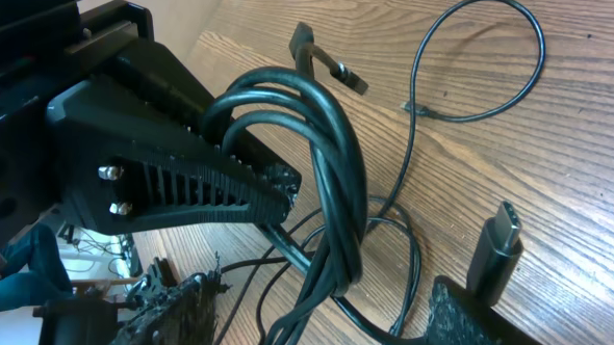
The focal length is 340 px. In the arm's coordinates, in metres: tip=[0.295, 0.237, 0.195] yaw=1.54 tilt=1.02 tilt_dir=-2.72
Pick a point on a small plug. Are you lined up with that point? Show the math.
Small plug: pixel (500, 247)
Spot straight below the gripper: (490, 313)
Gap right in the picture ≈ 0.046 m
Gap up in the picture ≈ 0.007 m
Picture right, in the arm's axes = (cos(yaw), sin(yaw)) = (cos(1.54), sin(1.54)) = (0.031, 1.000)
Picture up, in the arm's axes = (-sin(yaw), cos(yaw)) = (-1.000, 0.031)
Move = gap right × picture right + gap up × picture up = 0.046 × (0.031, 1.000) + 0.007 × (-1.000, 0.031) = (-0.006, 0.046) m
Goal = tip + move = (0.295, 0.237) + (-0.006, 0.046) = (0.289, 0.283) m
Distance to move = √((-0.006)² + 0.046²) = 0.046 m
Lined up (within 0.02 m)? 0.046 ≥ 0.02, so no
